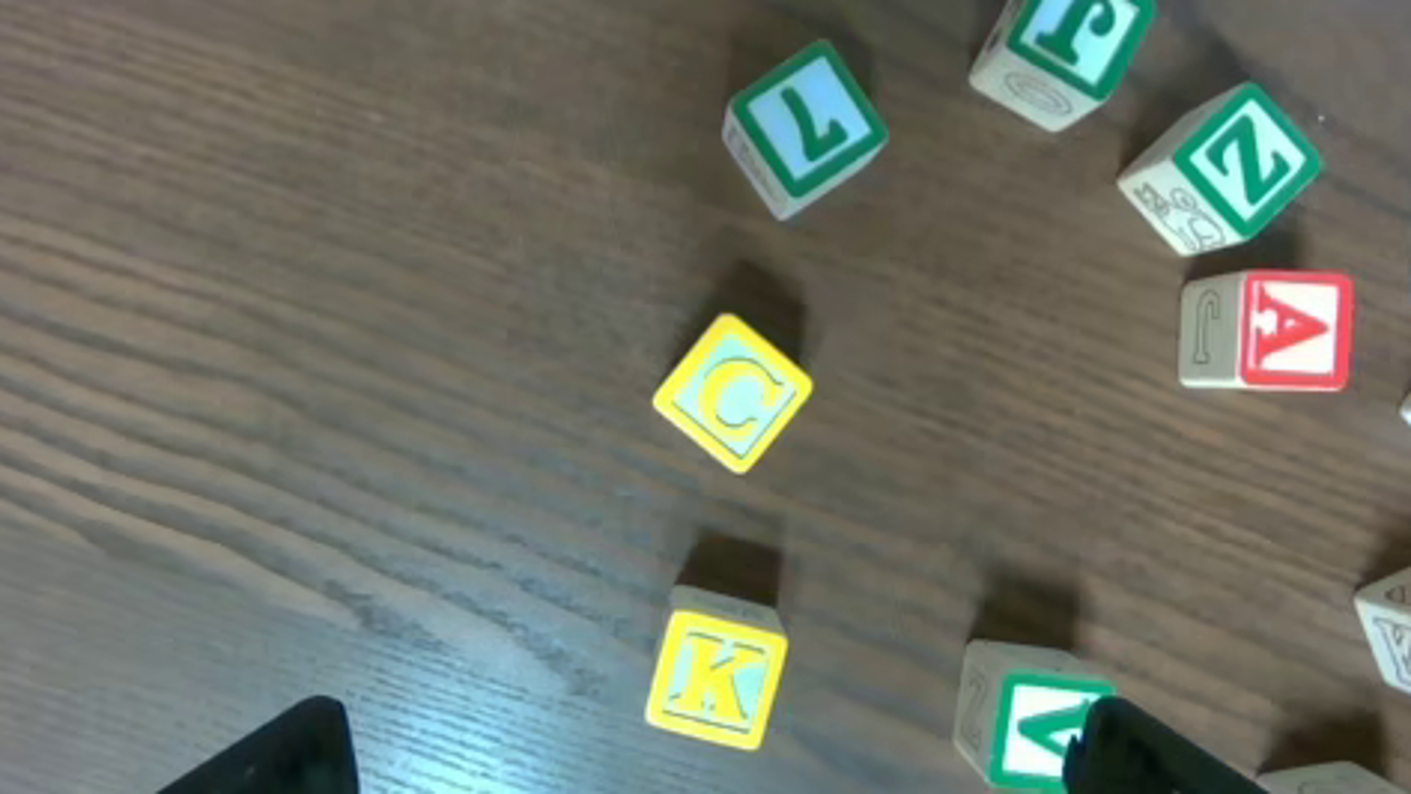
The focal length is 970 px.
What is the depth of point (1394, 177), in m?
0.277
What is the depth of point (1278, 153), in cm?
24.5
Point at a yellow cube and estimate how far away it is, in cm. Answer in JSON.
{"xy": [735, 392], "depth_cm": 24.1}
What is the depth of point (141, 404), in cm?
26.5
